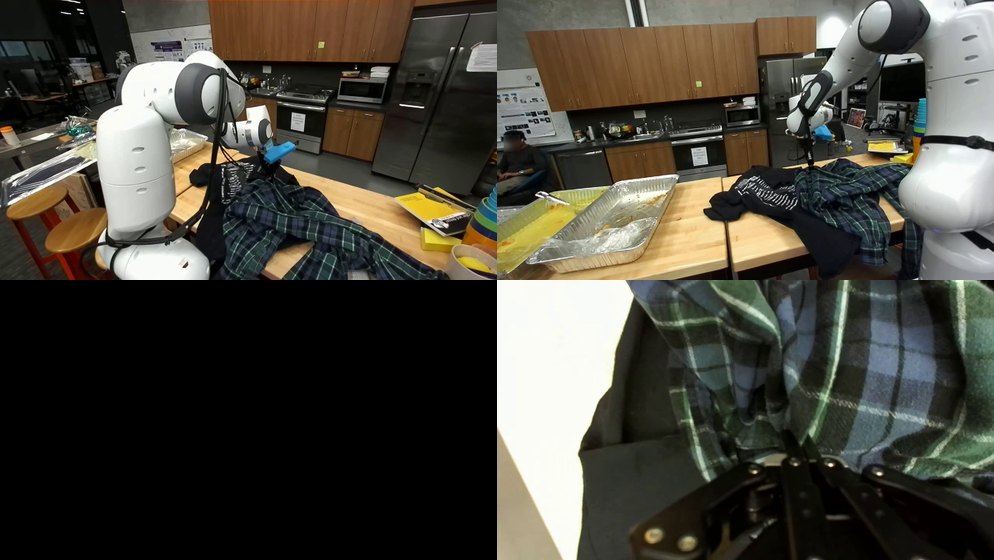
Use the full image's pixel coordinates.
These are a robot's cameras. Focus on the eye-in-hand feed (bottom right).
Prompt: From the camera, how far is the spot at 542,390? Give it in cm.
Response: 29 centimeters.

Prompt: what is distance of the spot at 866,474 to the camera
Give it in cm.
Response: 12 centimeters.

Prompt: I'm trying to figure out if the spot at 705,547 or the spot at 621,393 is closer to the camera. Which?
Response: The spot at 705,547.

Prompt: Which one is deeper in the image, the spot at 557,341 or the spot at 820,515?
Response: The spot at 557,341.

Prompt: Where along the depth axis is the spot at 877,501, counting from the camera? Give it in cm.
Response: 9 centimeters.

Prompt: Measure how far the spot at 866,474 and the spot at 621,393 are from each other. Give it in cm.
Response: 22 centimeters.

